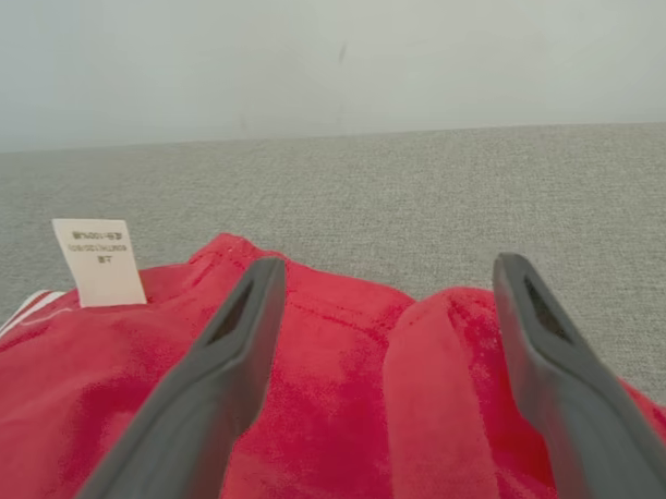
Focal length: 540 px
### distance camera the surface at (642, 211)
Roughly 23.9 cm

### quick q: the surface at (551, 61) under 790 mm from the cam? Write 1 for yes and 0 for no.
1

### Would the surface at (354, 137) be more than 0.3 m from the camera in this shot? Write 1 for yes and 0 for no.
1

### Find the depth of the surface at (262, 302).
Roughly 10.0 cm

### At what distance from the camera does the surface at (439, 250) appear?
Roughly 24.4 cm

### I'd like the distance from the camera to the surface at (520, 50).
Roughly 46.9 cm

